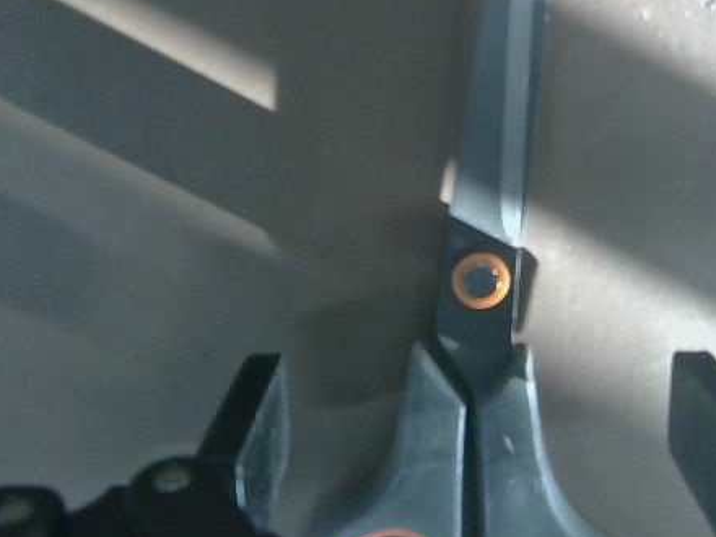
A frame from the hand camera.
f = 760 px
how far left-right is the small scissors relative to the hand
(Unit: inches)
Answer: left by 0.1in
How far is the small scissors from where the picture was taken in inches?
Answer: 5.9in
